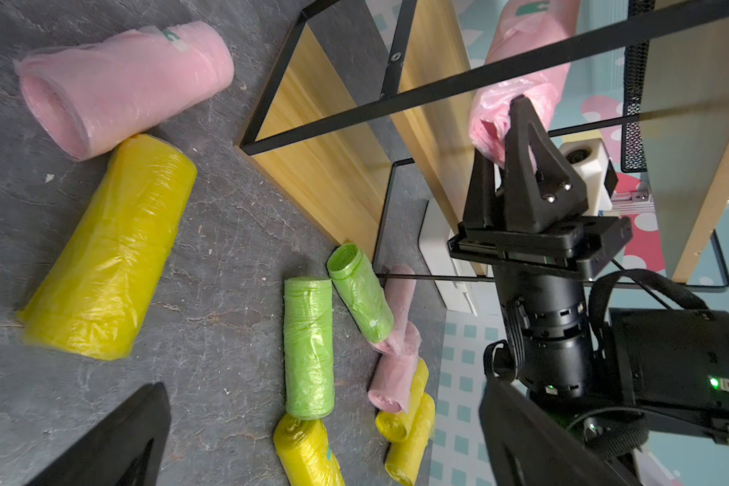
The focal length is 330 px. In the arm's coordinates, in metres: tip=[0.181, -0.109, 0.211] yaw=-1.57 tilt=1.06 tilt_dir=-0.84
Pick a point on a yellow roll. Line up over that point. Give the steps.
Yellow roll: at (83, 312)
Spot straight below the gripper: (104, 340)
Error right in the image ≈ -0.011 m
Error up in the image ≈ 0.015 m
Image right, in the arm's axes = (cos(yaw), sin(yaw)) = (cos(-1.57), sin(-1.57)) = (0.001, -1.000)
Image up, in the arm's axes = (-sin(yaw), cos(yaw)) = (1.000, 0.001)
Move = error right × image right + error up × image up = -0.011 × (0.001, -1.000) + 0.015 × (1.000, 0.001) = (0.015, 0.011) m
Target = tip + move = (0.181, -0.109) + (0.015, 0.011) = (0.196, -0.098) m
Length of the move = √(0.015² + 0.011²) = 0.019 m
Lined up before moving (within 0.02 m)? 0.019 < 0.02, so yes
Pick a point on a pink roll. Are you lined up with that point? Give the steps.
Pink roll: at (99, 91)
Spot straight below the gripper: (104, 340)
Error right in the image ≈ -0.016 m
Error up in the image ≈ 0.134 m
Image right, in the arm's axes = (cos(yaw), sin(yaw)) = (cos(-1.57), sin(-1.57)) = (0.001, -1.000)
Image up, in the arm's axes = (-sin(yaw), cos(yaw)) = (1.000, 0.001)
Move = error right × image right + error up × image up = -0.016 × (0.001, -1.000) + 0.134 × (1.000, 0.001) = (0.134, 0.016) m
Target = tip + move = (0.181, -0.109) + (0.134, 0.016) = (0.315, -0.093) m
Length of the move = √(0.134² + 0.016²) = 0.135 m
Lined up (within 0.02 m)? 0.135 ≥ 0.02, so no
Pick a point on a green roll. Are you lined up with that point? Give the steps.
Green roll: at (307, 292)
Spot straight below the gripper: (104, 340)
Error right in the image ≈ 0.190 m
Error up in the image ≈ 0.017 m
Image right, in the arm's axes = (cos(yaw), sin(yaw)) = (cos(-1.57), sin(-1.57)) = (0.001, -1.000)
Image up, in the arm's axes = (-sin(yaw), cos(yaw)) = (1.000, 0.001)
Move = error right × image right + error up × image up = 0.190 × (0.001, -1.000) + 0.017 × (1.000, 0.001) = (0.017, -0.190) m
Target = tip + move = (0.181, -0.109) + (0.017, -0.190) = (0.198, -0.299) m
Length of the move = √(0.017² + (-0.190)²) = 0.191 m
Lined up (within 0.02 m)? 0.191 ≥ 0.02, so no
